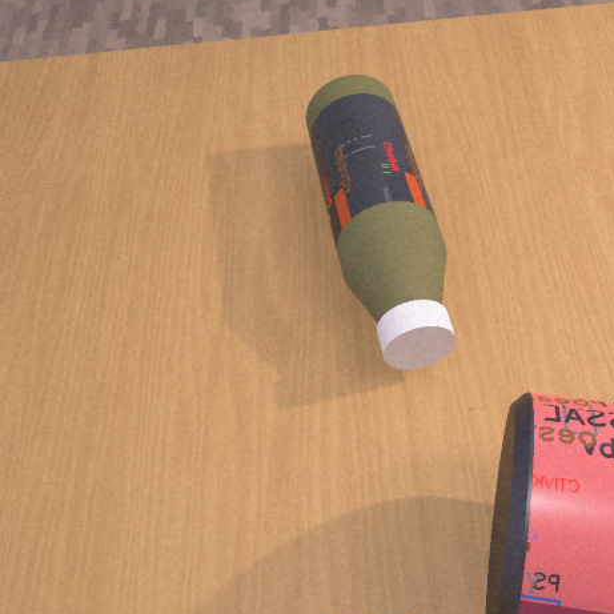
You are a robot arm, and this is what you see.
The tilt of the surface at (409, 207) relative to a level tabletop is 25 degrees.
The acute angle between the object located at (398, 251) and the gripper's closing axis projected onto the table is 80 degrees.
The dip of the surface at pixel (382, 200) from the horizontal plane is 2 degrees.
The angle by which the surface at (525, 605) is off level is 49 degrees.
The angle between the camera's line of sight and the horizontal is 52 degrees.
